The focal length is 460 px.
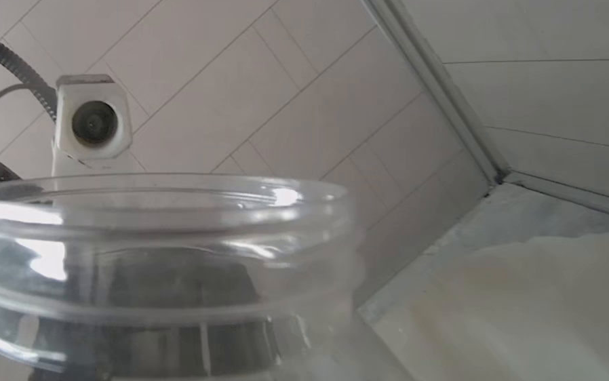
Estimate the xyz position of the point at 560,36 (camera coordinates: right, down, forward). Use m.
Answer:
(0.255, -0.156, 0.579)

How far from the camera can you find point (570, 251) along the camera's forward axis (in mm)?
294

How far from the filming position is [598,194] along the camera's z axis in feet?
2.417

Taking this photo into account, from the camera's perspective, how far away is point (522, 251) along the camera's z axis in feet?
1.001

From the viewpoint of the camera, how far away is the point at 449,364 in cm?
31.6

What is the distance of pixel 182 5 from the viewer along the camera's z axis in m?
0.654

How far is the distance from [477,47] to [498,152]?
212mm

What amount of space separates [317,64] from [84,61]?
1.208ft

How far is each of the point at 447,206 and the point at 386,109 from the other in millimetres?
192

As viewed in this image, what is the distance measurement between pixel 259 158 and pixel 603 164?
16.70 inches

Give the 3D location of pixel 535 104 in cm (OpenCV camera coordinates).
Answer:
(27.5, -10.7, 69.3)

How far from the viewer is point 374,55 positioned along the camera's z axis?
771mm

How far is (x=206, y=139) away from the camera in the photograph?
2.380 ft

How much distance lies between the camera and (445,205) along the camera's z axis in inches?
34.64

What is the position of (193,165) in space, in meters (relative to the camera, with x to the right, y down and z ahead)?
(-0.184, -0.036, 0.731)

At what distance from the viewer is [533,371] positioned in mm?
336

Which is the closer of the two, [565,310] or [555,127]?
[565,310]

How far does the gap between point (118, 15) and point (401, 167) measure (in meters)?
0.515

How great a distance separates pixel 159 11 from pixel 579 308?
580 mm
